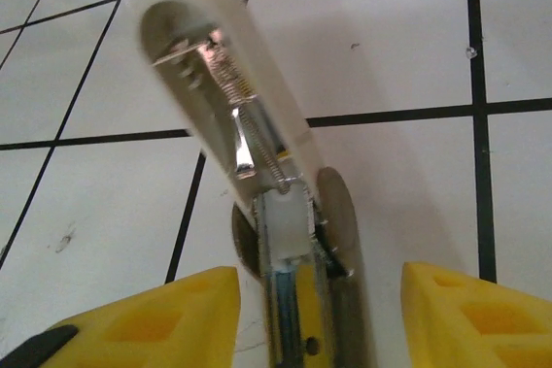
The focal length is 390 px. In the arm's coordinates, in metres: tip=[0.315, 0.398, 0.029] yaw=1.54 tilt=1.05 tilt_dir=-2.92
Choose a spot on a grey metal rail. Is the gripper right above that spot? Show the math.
Grey metal rail: at (284, 291)
Going straight down, the gripper lands at: (319, 286)
Gap right in the image ≈ -0.008 m
Gap up in the image ≈ -0.001 m
Image right, in the arm's axes = (cos(yaw), sin(yaw)) = (cos(1.54), sin(1.54)) = (0.031, 1.000)
Image up, in the arm's axes = (-sin(yaw), cos(yaw)) = (-1.000, 0.031)
Move = gap right × image right + gap up × image up = -0.008 × (0.031, 1.000) + (-0.001) × (-1.000, 0.031) = (0.001, -0.008) m
New position = tip + move = (0.315, 0.398) + (0.001, -0.008) = (0.316, 0.390) m
Distance to move = √(0.001² + (-0.008)²) = 0.008 m
Lined up (within 0.02 m)? 0.008 < 0.02, so yes
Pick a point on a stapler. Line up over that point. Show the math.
Stapler: at (248, 92)
Going straight down, the gripper lands at: (319, 286)
Gap right in the image ≈ -0.001 m
Gap up in the image ≈ 0.034 m
Image right, in the arm's axes = (cos(yaw), sin(yaw)) = (cos(1.54), sin(1.54)) = (0.031, 1.000)
Image up, in the arm's axes = (-sin(yaw), cos(yaw)) = (-1.000, 0.031)
Move = gap right × image right + gap up × image up = -0.001 × (0.031, 1.000) + 0.034 × (-1.000, 0.031) = (-0.034, 0.000) m
New position = tip + move = (0.315, 0.398) + (-0.034, 0.000) = (0.281, 0.398) m
Distance to move = √((-0.034)² + 0.000²) = 0.034 m
Lined up already (within 0.02 m)? 0.034 ≥ 0.02, so no
